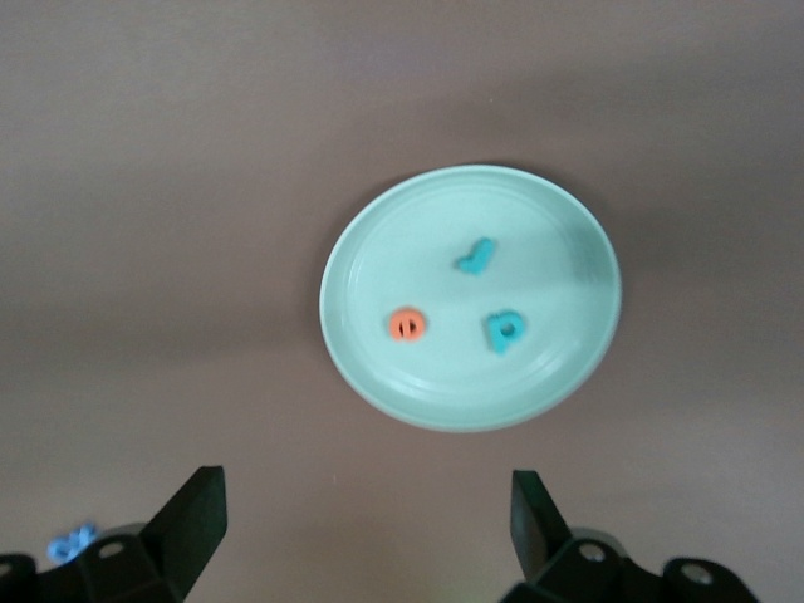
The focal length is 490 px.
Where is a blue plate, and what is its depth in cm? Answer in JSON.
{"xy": [504, 264], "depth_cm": 32.9}
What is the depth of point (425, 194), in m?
0.30
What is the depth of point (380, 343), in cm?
35.7
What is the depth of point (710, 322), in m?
0.35
